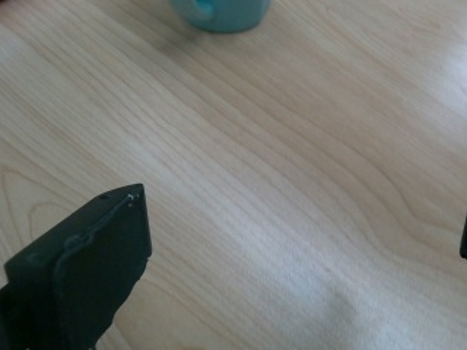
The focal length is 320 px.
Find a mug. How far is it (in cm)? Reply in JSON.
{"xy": [222, 16], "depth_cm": 21.0}
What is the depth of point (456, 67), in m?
0.23
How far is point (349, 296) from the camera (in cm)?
14.6
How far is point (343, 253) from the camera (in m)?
0.15
